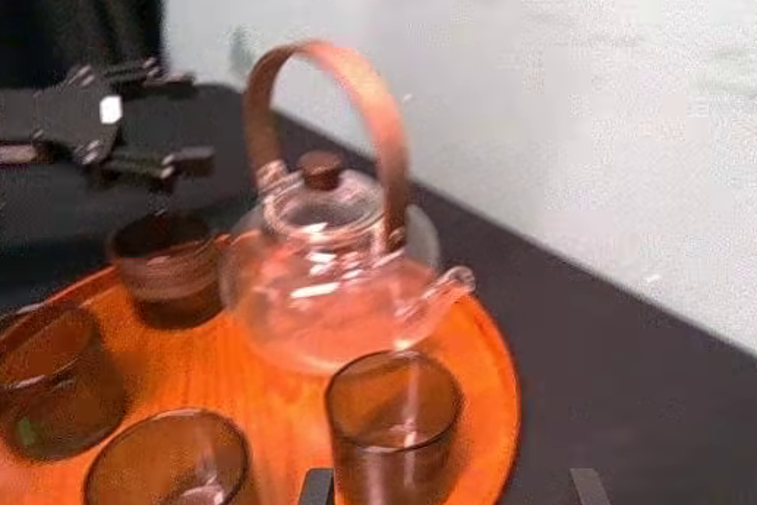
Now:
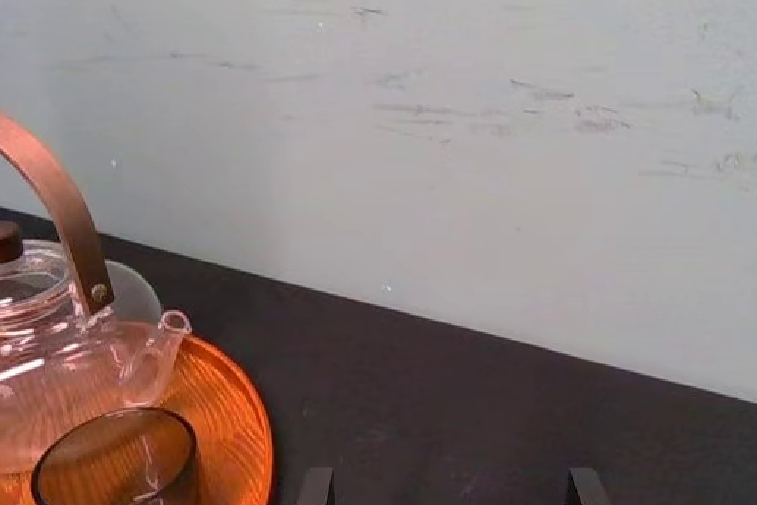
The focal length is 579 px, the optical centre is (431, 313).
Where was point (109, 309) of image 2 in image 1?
[400, 251]
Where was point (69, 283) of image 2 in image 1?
[375, 222]
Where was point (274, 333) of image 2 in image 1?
[529, 297]
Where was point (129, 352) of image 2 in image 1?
[409, 295]
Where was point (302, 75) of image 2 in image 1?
[625, 37]
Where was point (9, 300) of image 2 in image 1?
[323, 225]
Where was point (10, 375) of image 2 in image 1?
[310, 292]
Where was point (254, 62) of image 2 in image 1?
[575, 17]
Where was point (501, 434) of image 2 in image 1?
out of view
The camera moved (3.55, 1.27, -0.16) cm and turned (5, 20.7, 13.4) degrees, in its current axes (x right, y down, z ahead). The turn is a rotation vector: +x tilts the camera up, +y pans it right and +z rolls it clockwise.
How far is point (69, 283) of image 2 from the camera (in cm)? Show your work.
Match in image 1: (375, 222)
Lens distortion: small
Without the rotation = (375, 222) rotated by (-5, -20.7, -13.4) degrees = (133, 309)
Shift in x = 133 - 69 = 64 px
Pixels from centre = 133 - 431 = -298 px
Depth = (focal length * move right - pixels from centre * move ahead) / shift = (579 * 3.55 - (-298) * (-0.16)) / 64 = (2055.45 - 47.68) / 64 = 2007.77 / 64 = 31.4 cm
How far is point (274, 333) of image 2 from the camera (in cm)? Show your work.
Match in image 1: (529, 297)
Lens distortion: small
Without the rotation = (529, 297) rotated by (-5, -20.7, -13.4) degrees = (319, 350)
Shift in x = 319 - 274 = 45 px
Pixels from centre = 319 - 431 = -112 px
Depth = (focal length * move right - pixels from centre * move ahead) / shift = (579 * 3.55 - (-112) * (-0.16)) / 45 = (2055.45 - 17.92) / 45 = 2037.53 / 45 = 45.3 cm
